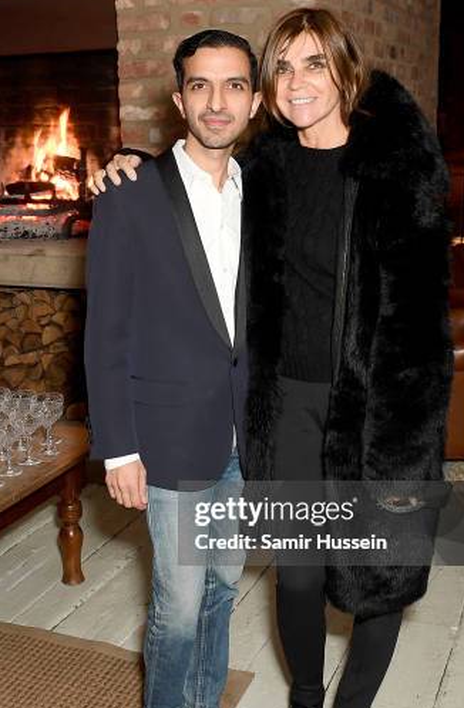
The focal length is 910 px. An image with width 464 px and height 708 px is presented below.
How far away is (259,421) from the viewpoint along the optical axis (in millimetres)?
1881

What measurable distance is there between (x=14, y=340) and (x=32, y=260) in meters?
0.42

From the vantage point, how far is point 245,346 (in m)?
1.90

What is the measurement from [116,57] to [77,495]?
11.2 feet

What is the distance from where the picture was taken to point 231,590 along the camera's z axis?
2012mm

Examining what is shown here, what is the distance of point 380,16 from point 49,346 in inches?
88.1

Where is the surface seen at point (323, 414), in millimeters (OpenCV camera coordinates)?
(190, 125, 1872)

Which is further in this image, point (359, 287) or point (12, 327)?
point (12, 327)

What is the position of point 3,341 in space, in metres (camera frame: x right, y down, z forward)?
(-1.06, -0.06, 4.25)

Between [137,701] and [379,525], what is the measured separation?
0.89m

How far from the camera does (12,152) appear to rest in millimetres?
5772

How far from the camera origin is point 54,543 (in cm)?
327

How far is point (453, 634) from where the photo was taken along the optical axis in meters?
2.62

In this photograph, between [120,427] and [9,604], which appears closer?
[120,427]

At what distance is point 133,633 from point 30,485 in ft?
1.75

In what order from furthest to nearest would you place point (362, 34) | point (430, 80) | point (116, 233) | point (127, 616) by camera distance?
point (430, 80) > point (362, 34) > point (127, 616) > point (116, 233)

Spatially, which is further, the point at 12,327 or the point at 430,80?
the point at 430,80

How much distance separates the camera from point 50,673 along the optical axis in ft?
8.05

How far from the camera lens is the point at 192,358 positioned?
1.78m

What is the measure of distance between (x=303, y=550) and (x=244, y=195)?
0.77m

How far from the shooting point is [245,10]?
364cm

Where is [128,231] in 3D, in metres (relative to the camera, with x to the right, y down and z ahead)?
(-0.20, -0.24, 1.75)

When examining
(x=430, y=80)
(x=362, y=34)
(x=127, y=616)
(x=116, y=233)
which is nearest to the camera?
(x=116, y=233)
